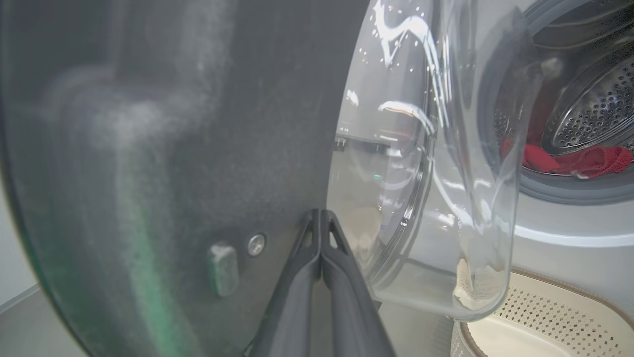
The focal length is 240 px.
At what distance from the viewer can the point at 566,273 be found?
44.1cm

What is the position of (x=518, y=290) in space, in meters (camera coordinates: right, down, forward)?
(0.423, 0.213, 0.494)

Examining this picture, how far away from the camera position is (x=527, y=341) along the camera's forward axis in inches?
18.84

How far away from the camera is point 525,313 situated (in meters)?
0.495

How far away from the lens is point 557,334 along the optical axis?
451 mm

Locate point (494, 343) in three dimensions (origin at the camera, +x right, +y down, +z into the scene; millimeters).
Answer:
(359, 313, 475)

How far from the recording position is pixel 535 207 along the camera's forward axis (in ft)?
1.363

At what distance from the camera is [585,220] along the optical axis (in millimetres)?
392

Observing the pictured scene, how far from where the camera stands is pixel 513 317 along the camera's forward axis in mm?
511

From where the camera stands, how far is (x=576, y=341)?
0.413 meters

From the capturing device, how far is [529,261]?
46.4cm

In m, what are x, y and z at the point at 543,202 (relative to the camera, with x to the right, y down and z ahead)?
(0.401, 0.021, 0.415)
